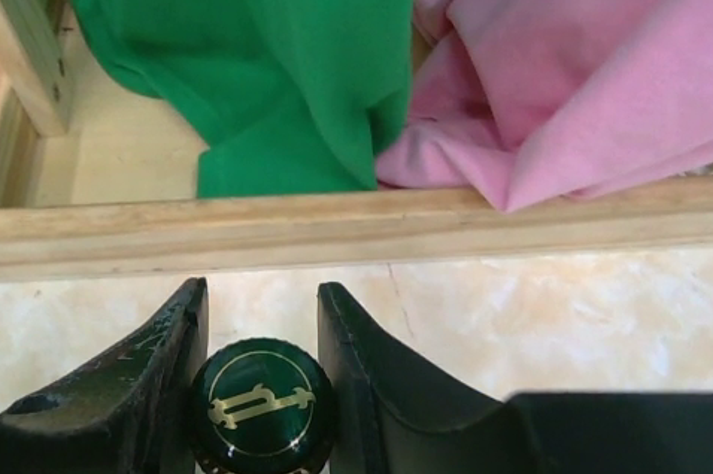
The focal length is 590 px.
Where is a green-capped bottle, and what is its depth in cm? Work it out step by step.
Pixel: (263, 397)
Opposite edges: (196, 455), (327, 455)
Apparent size = 327 - 196 = 131 px
Real size ~ 2.4 cm
Distance from the camera = focal length * real size / apparent size = 590 * 2.4 / 131 = 10.8 cm
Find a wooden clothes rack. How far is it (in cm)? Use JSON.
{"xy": [75, 185], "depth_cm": 34.3}
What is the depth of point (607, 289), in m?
0.316
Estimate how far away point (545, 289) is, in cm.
31.6
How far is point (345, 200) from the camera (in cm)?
28.3
